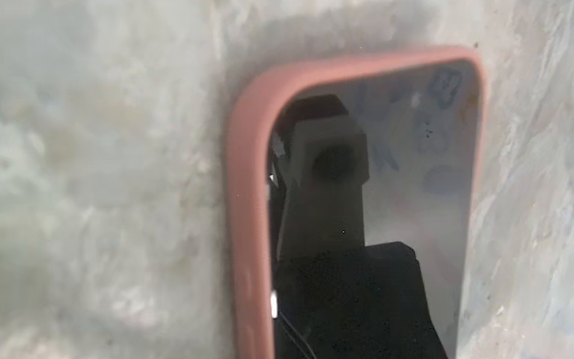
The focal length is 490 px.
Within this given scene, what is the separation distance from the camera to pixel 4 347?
6.4 cm

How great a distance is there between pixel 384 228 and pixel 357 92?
3.0 centimetres

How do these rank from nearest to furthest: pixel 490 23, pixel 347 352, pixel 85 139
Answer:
pixel 85 139, pixel 347 352, pixel 490 23

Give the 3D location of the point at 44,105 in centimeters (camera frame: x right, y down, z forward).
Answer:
(-3.2, -0.9, 6.3)

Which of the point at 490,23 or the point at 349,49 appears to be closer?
the point at 349,49

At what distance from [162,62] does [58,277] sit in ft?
0.109

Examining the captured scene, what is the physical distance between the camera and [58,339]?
69mm

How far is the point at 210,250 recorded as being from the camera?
0.089 metres

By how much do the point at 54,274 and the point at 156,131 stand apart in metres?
0.025

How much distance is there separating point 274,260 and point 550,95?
0.189m

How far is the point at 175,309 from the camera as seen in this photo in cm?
8.5

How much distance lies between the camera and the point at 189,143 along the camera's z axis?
8.2 cm

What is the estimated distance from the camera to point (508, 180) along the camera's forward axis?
8.15 inches

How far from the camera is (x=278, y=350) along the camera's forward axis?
9.2 centimetres

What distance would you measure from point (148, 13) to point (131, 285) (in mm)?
39

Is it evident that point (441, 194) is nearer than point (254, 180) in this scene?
No

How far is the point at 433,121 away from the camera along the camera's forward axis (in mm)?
114

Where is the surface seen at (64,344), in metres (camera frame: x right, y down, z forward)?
(-0.033, 0.023, 0.070)

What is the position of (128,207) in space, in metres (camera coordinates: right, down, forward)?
(-0.025, 0.004, 0.075)

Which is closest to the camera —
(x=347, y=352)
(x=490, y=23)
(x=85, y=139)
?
(x=85, y=139)

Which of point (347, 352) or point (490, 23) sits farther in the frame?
point (490, 23)

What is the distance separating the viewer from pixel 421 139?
0.112 metres
